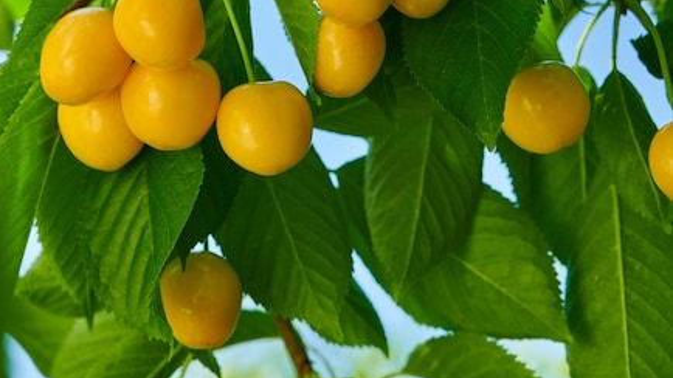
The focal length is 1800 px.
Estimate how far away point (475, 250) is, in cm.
53.0
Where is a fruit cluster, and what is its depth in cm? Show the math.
Location: (160, 84)
Edge pixels: (45, 41), (309, 143)
Size in the image = √((309 − 45)² + (143 − 41)²) = 283 px
Physical size ≈ 6.1 cm
Distance = focal length × physical size / size in the image = 1800 × 6.1 / 283 = 38.8 cm
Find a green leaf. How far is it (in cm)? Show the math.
Location: (421, 189)
Edge pixels: (403, 293), (430, 101)
Size in the image = √((430 − 403)² + (293 − 101)²) = 194 px
Physical size ≈ 5.6 cm
Distance = focal length × physical size / size in the image = 1800 × 5.6 / 194 = 52.0 cm
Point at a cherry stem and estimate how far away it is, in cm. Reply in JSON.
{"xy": [224, 0], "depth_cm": 41.4}
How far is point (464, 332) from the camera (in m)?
0.554
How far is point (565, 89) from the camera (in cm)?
44.8
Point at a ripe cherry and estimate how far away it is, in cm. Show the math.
Location: (81, 56)
Edge pixels: (59, 103), (104, 8)
Size in the image = √((104 − 59)² + (103 − 8)²) = 105 px
Physical size ≈ 2.3 cm
Distance = focal length × physical size / size in the image = 1800 × 2.3 / 105 = 39.4 cm
